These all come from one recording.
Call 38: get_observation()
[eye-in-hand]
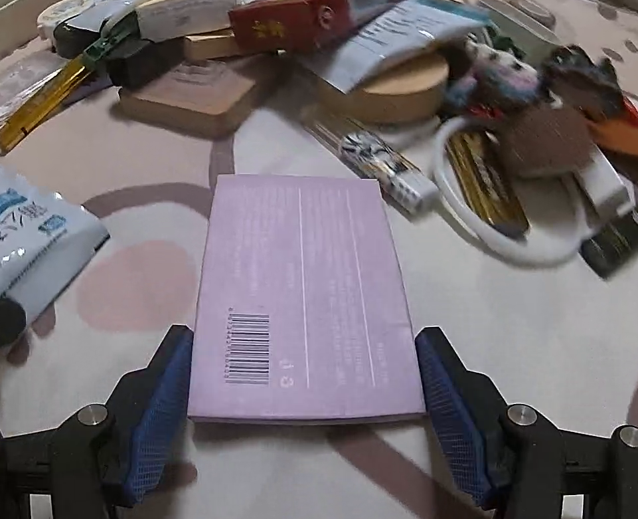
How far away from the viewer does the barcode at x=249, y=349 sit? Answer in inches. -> 4
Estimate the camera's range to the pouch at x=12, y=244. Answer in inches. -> 5
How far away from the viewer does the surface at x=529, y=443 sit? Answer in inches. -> 3
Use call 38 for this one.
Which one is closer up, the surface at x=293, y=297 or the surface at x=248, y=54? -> surface at x=293, y=297
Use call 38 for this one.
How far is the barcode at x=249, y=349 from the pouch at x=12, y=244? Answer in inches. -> 4
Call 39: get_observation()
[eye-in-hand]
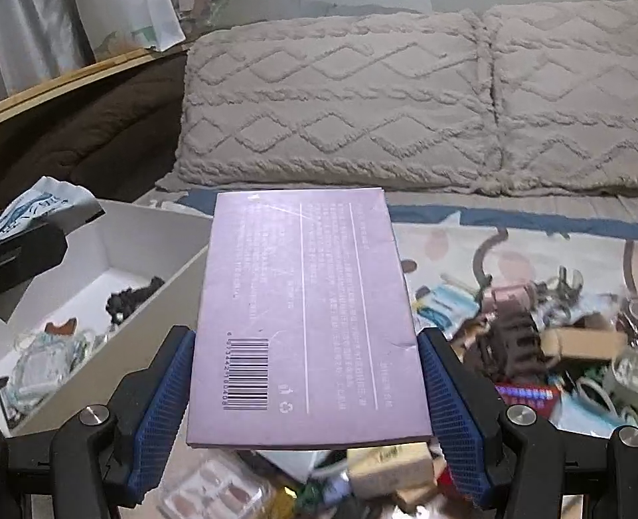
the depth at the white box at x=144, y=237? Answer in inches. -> 19
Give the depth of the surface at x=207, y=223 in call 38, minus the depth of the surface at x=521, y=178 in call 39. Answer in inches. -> -18
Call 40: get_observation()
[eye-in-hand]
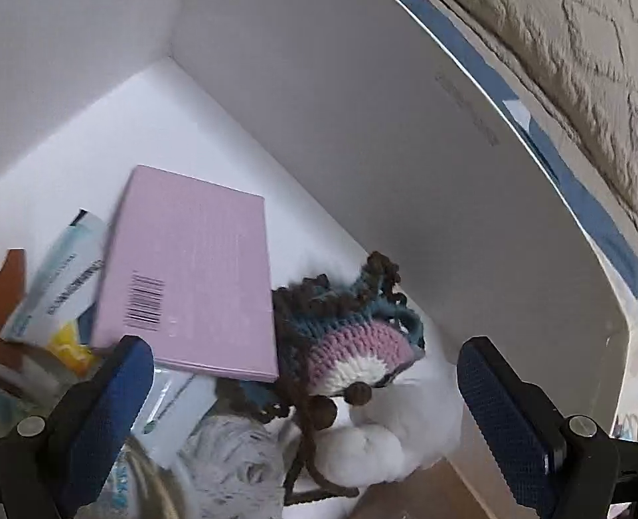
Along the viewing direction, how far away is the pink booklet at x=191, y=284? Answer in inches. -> 6
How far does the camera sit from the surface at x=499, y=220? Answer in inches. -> 6
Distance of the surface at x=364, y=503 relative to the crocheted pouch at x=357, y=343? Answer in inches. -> 4
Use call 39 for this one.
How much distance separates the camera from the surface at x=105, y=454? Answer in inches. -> 3
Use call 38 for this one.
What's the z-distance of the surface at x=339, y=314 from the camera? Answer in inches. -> 5
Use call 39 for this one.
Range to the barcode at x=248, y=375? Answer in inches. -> 4
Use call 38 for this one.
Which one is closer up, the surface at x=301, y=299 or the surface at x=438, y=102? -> surface at x=301, y=299
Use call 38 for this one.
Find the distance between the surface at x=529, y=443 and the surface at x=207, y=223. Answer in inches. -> 5
